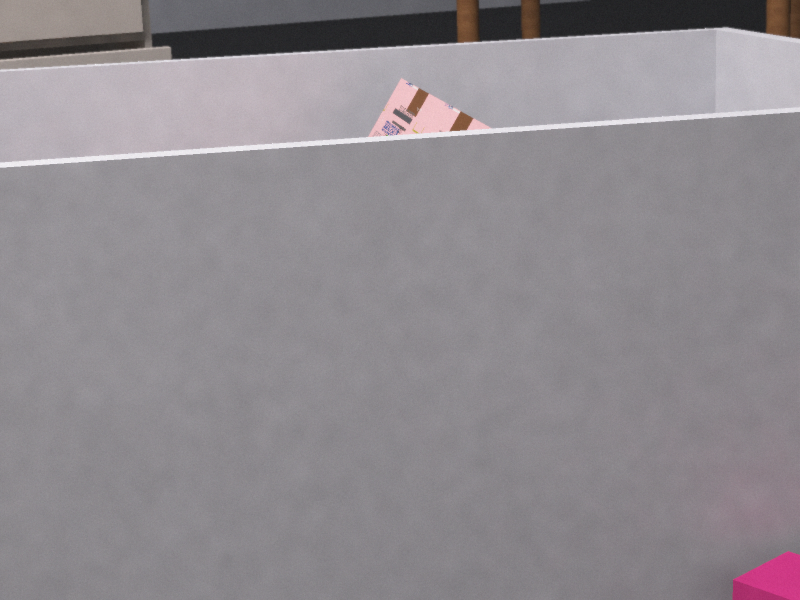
Q: distance between the surface at (275, 202) and the surface at (605, 306) (cm)?
Answer:
13.8 cm
The surface at (246, 141) is less than 130 cm from camera, true?
Answer:
yes
What's the distance from my viewpoint to the surface at (371, 45) (cm)?
Answer:
360.8 cm
Is the surface at (605, 306) less than 30 cm away from where the picture was taken?
Answer:
no
Let me know the depth of the surface at (381, 93). Report lengths in cm.
Answer:
95.8 cm
What's the distance between the surface at (242, 486) and the surface at (371, 45) (cm)?
Answer:
309.3 cm
i need the depth for the surface at (770, 171)
Report lengths in cm.
Answer:
60.3 cm
